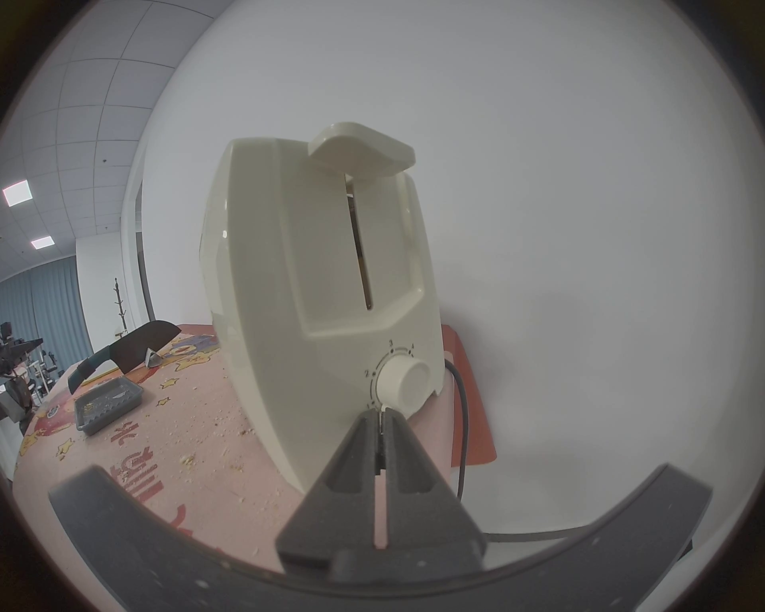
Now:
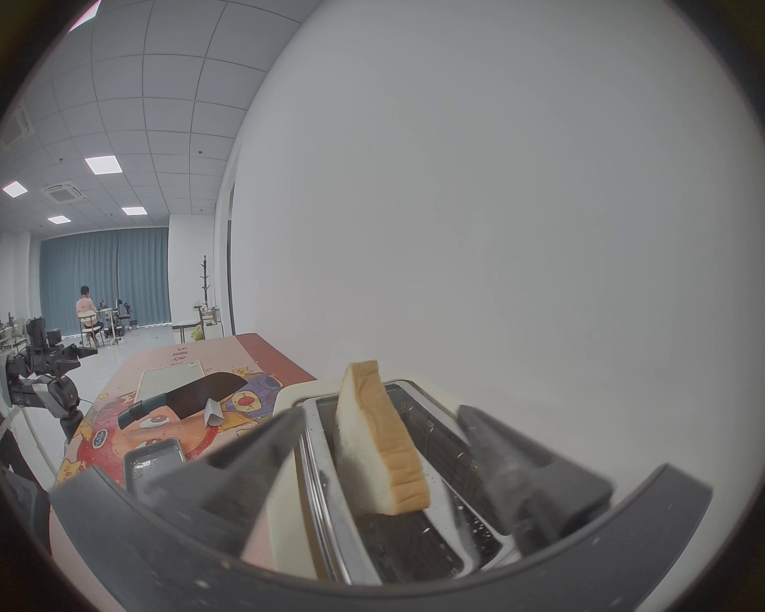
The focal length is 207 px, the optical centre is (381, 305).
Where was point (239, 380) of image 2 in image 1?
[173, 328]
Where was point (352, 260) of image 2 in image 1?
hidden
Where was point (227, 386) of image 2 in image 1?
[164, 336]
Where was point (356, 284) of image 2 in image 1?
hidden
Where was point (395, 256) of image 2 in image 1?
hidden
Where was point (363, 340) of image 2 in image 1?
hidden
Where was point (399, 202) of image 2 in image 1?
hidden
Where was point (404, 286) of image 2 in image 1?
hidden
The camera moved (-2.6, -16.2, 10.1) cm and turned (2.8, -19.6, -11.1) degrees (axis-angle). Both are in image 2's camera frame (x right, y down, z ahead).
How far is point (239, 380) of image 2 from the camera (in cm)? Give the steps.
In image 1: (173, 328)
Lens distortion: too large to triangulate
Depth by eye ≈ 36.2 cm
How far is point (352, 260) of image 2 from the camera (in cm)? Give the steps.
In image 1: hidden, so can't triangulate
Depth by eye ≈ 35.5 cm
